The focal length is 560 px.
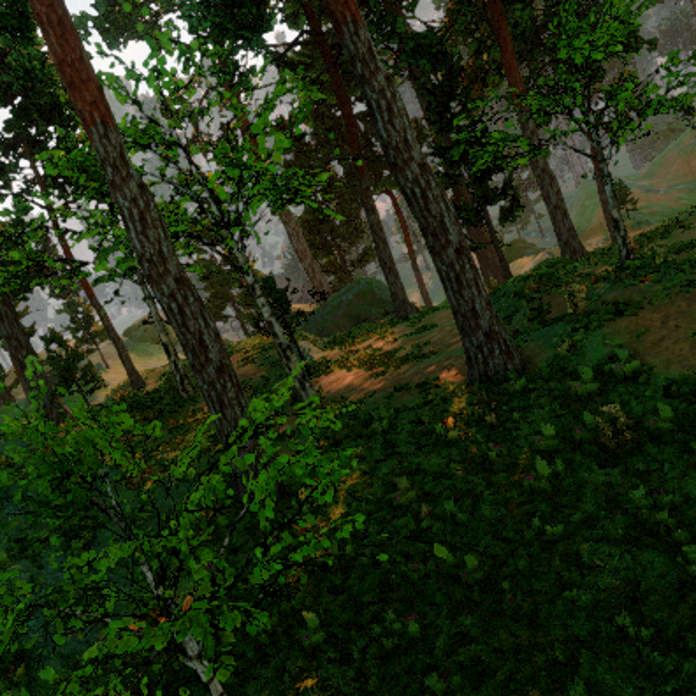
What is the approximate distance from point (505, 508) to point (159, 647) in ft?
21.5

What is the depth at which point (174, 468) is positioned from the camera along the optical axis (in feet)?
19.8

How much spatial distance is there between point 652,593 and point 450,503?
3.23 metres

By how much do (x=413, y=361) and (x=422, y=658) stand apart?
12209mm

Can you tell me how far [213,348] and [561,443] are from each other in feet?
23.1

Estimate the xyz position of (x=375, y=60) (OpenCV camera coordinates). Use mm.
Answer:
(552, -6577, 12739)

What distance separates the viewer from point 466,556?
8652 millimetres

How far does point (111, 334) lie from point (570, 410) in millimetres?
26812

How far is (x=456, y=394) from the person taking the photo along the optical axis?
14.6 metres

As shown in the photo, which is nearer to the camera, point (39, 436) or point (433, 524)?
point (39, 436)

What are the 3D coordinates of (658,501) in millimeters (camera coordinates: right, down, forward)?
(4128, 2062, 8495)

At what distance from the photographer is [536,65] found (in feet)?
129

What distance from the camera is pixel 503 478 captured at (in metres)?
10.7

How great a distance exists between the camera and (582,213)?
250 ft

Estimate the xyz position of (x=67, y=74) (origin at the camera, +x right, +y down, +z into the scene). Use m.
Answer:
(-5.82, -5.68, 10.68)

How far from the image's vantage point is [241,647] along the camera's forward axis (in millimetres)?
8752

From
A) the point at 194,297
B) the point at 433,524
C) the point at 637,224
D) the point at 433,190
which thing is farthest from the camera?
the point at 637,224

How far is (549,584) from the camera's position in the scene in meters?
8.03

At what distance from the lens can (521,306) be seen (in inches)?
744

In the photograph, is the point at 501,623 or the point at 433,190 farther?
the point at 433,190

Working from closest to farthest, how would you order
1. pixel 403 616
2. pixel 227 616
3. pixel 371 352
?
pixel 227 616, pixel 403 616, pixel 371 352

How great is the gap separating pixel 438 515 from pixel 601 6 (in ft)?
129
